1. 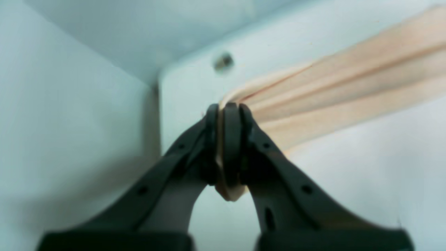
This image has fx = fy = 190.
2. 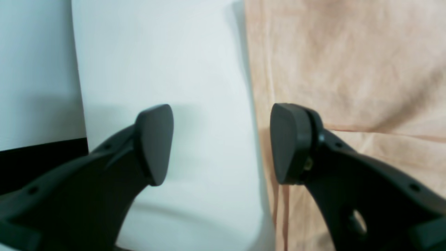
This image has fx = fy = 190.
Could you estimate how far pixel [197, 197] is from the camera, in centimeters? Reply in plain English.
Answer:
The depth is 23.5 centimeters.
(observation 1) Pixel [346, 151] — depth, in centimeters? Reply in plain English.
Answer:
It's 33.5 centimeters away.
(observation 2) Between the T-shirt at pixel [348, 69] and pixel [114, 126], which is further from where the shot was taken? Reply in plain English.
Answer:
Pixel [114, 126] is the farther one.
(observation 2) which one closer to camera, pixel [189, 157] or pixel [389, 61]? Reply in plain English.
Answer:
Pixel [389, 61] is closer to the camera.
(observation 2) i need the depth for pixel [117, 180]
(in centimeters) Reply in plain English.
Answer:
Roughly 7.3 centimeters.
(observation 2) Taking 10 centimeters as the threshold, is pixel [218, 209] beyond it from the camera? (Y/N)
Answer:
Y.
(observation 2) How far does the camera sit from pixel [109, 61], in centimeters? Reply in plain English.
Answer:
Roughly 22.9 centimeters from the viewpoint.
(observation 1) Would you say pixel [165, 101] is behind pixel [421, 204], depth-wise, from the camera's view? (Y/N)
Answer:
Y.
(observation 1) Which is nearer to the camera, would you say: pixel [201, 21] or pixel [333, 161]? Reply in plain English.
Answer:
Pixel [333, 161] sits closer.
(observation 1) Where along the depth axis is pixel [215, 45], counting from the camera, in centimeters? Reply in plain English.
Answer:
58.9 centimeters.
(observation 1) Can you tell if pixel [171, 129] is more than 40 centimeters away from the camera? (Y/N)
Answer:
Y.
